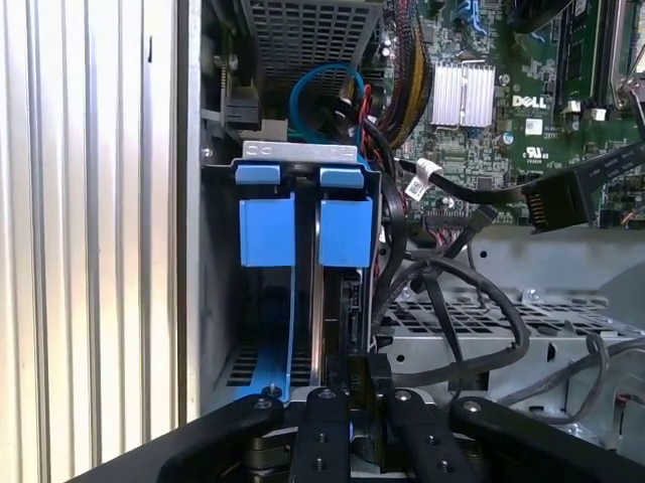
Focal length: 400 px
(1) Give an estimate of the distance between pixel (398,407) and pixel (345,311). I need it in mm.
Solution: My estimate is 57 millimeters.
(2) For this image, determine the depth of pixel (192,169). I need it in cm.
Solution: Approximately 13.8 centimeters.
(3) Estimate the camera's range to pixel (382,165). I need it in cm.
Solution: That's 21.5 centimeters.
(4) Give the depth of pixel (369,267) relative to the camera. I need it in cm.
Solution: It's 16.3 centimeters away.
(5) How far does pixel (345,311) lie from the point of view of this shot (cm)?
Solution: 16.4 centimeters.
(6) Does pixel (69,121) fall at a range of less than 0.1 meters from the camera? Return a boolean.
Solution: False
